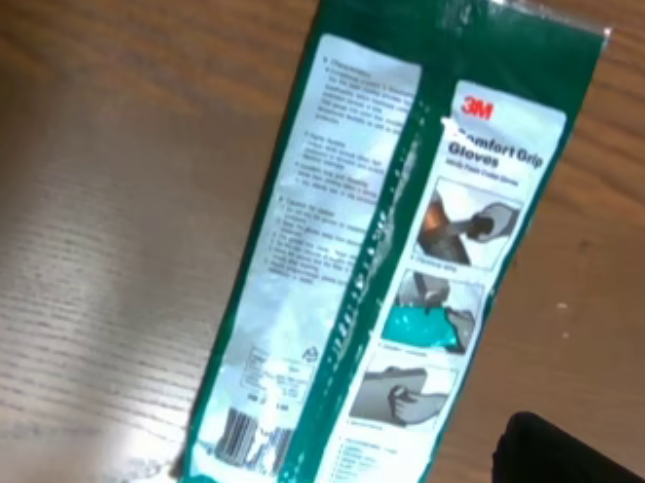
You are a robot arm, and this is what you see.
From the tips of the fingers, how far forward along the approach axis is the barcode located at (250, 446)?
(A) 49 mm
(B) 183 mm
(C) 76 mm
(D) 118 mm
B
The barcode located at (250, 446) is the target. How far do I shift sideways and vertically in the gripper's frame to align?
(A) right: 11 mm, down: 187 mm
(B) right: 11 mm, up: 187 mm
A
